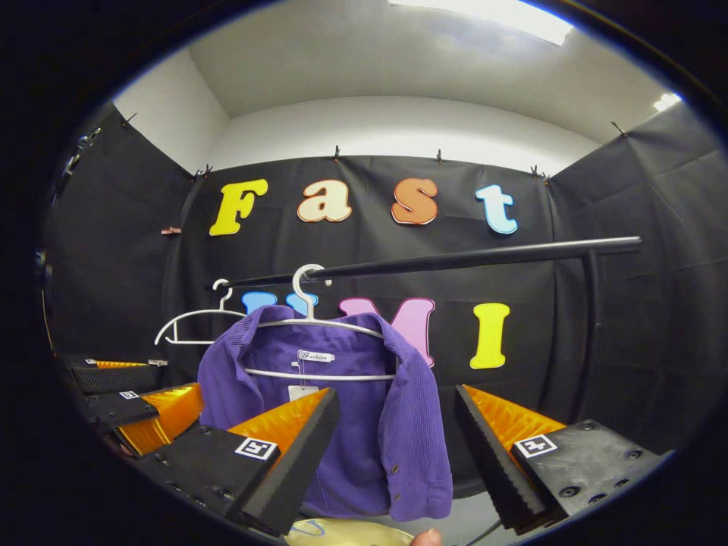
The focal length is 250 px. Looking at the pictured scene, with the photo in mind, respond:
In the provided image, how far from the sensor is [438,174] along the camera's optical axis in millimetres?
969

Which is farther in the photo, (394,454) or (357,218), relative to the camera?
(357,218)

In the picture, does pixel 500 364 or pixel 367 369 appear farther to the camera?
pixel 500 364

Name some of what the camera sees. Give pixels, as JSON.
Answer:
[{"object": "white hanger", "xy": [311, 321]}]

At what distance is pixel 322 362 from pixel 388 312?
515mm

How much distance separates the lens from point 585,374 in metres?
0.127

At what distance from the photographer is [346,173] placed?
997 millimetres

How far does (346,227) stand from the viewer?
927mm

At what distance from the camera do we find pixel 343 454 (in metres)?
0.317

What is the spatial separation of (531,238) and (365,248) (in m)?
0.727

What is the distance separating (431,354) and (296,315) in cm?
60.4

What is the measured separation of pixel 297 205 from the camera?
0.963 meters

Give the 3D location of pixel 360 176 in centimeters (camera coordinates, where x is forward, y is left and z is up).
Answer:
(99.1, 2.5, 48.0)

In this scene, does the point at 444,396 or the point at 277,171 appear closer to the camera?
the point at 444,396

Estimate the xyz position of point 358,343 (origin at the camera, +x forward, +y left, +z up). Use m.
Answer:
(0.364, 0.011, -0.123)

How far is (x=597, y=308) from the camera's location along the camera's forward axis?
0.417 ft

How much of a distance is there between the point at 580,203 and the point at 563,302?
0.527 meters

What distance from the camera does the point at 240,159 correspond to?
1331 millimetres
